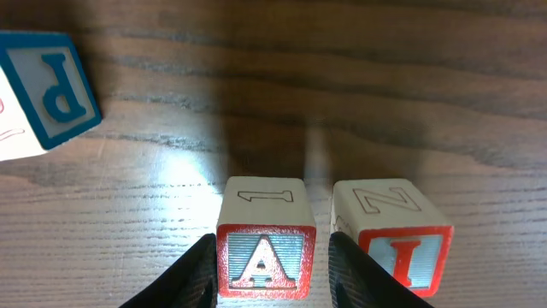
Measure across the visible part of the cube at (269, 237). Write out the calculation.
Actual size ≈ 3.0 cm
Edges: (217, 237), (314, 237)
Apparent size = 314 - 217 = 97 px
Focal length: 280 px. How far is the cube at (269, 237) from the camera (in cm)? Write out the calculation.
Distance from the camera = focal length × actual size / apparent size = 280 × 3.0 / 97 = 8.7 cm
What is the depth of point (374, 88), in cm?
9.7
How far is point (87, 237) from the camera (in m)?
0.116
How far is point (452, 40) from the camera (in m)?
0.092
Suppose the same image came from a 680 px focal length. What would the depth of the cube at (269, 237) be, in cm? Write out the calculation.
Distance from the camera = focal length × actual size / apparent size = 680 × 3.0 / 97 = 21.0 cm
